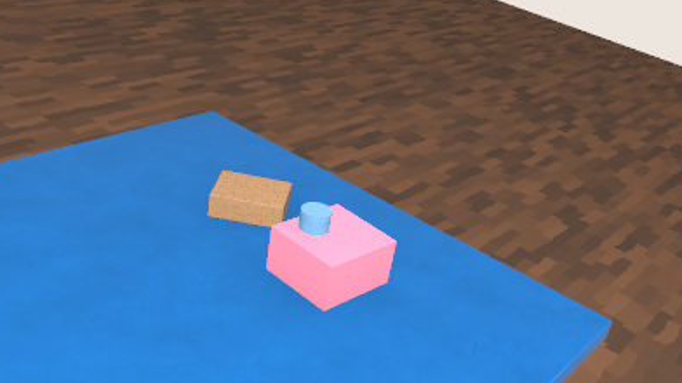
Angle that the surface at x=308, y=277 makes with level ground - 90°
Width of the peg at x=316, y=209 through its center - 36 millimeters
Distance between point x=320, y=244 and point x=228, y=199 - 175 millimeters
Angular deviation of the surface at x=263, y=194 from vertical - 89°
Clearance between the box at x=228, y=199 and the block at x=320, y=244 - 59 millimeters
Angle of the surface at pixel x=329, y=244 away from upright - 90°
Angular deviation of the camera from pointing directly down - 63°
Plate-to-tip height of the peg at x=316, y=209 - 24 millimeters
